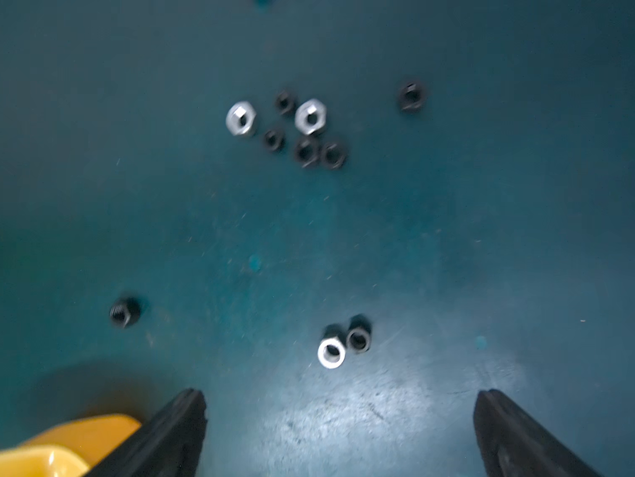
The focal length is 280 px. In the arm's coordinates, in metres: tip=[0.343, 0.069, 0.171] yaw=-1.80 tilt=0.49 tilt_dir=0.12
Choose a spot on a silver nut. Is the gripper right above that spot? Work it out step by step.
Silver nut: pixel (310, 114)
Going straight down, the gripper lands at: (363, 307)
Offset right in the image ≈ -0.048 m
Offset up in the image ≈ 0.160 m
Image right, in the arm's axes = (cos(yaw), sin(yaw)) = (cos(-1.80), sin(-1.80)) = (-0.227, -0.974)
Image up, in the arm's axes = (-sin(yaw), cos(yaw)) = (0.974, -0.227)
Move = offset right * image right + offset up * image up = -0.048 * (-0.227, -0.974) + 0.160 * (0.974, -0.227) = (0.167, 0.010) m
Goal = tip + move = (0.343, 0.069) + (0.167, 0.010) = (0.510, 0.079) m
Distance to move = sqrt(0.167^2 + 0.010^2) = 0.167 m
Lined up (within 0.02 m)? 0.167 >= 0.02, so no
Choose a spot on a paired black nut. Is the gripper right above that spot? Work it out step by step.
Paired black nut: pixel (125, 311)
Going straight down, the gripper lands at: (363, 307)
Offset right in the image ≈ -0.242 m
Offset up in the image ≈ -0.012 m
Image right, in the arm's axes = (cos(yaw), sin(yaw)) = (cos(-1.80), sin(-1.80)) = (-0.227, -0.974)
Image up, in the arm's axes = (-sin(yaw), cos(yaw)) = (0.974, -0.227)
Move = offset right * image right + offset up * image up = -0.242 * (-0.227, -0.974) + (-0.012) * (0.974, -0.227) = (0.043, 0.238) m
Goal = tip + move = (0.343, 0.069) + (0.043, 0.238) = (0.386, 0.307) m
Distance to move = sqrt(0.043^2 + 0.238^2) = 0.242 m
Lined up (within 0.02 m)? 0.242 >= 0.02, so no
